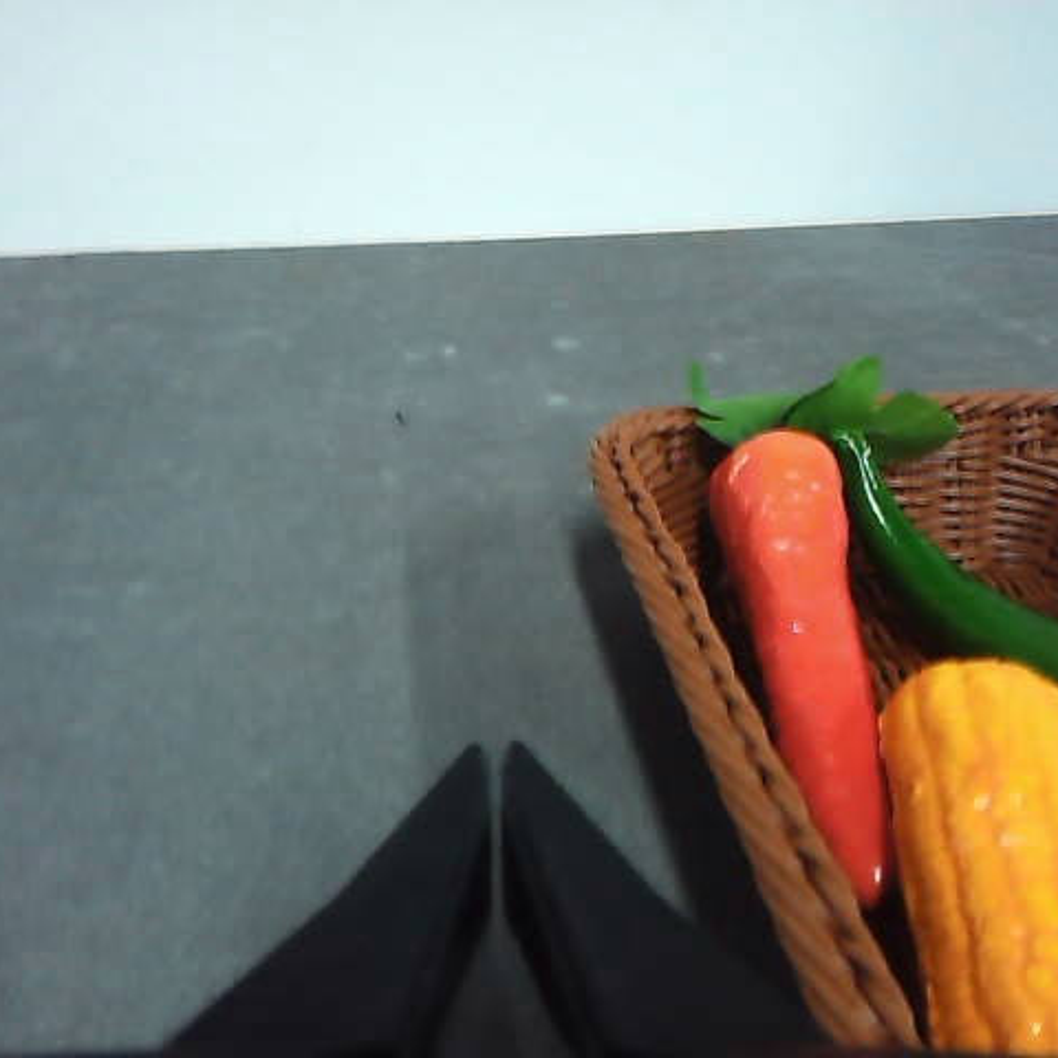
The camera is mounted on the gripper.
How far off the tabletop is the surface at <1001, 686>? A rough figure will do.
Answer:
~6 centimeters
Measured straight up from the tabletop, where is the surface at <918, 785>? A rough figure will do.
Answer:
~5 centimeters
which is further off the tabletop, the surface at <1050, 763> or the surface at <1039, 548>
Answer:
the surface at <1050, 763>
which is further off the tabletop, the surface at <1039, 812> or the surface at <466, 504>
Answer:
the surface at <1039, 812>
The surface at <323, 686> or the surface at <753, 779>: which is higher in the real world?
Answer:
the surface at <753, 779>
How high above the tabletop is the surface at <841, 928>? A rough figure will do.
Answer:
~6 centimeters
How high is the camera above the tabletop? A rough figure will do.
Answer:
~21 centimeters
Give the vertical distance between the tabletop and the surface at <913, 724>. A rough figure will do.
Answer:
~5 centimeters
